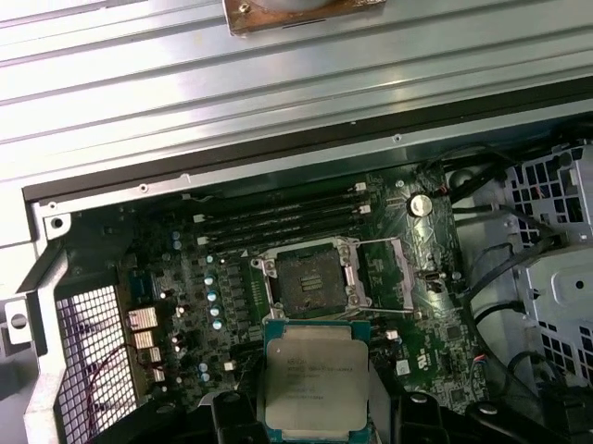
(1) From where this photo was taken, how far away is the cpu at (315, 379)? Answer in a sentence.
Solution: It's about 15.3 centimetres away.
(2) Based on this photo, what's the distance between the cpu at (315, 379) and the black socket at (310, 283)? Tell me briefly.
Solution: 19.0 centimetres
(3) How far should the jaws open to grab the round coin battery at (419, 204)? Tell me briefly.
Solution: The round coin battery at (419, 204): about 2.4 centimetres.
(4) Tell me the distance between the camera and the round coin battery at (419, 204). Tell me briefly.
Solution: About 34.1 centimetres from the camera.
